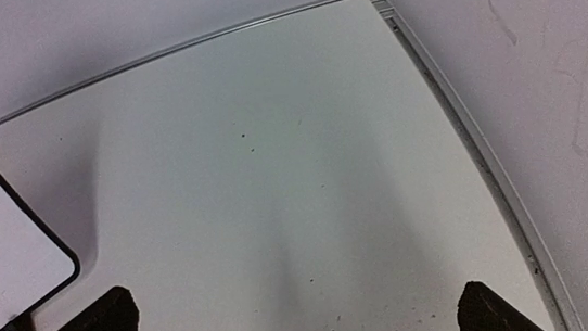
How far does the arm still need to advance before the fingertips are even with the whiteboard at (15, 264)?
4.1in
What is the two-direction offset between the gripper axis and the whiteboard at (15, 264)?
Left 9.7in, down 5.2in
